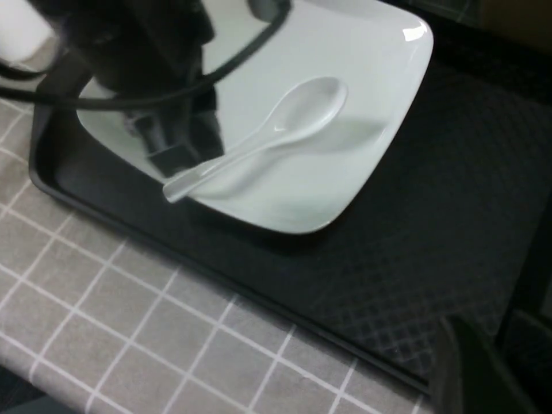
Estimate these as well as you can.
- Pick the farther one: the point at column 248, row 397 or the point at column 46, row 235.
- the point at column 46, row 235
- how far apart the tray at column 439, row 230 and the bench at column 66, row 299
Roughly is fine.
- 0.28 m
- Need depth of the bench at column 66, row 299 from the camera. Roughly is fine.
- 0.38 m
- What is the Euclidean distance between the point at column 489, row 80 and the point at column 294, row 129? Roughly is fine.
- 0.18 m
